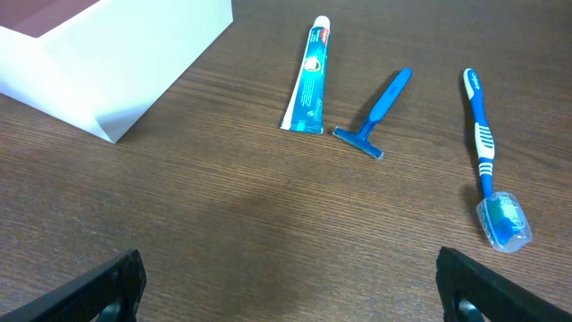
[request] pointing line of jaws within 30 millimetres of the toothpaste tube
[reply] yes
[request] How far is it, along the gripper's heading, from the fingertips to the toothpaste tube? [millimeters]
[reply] 162 millimetres
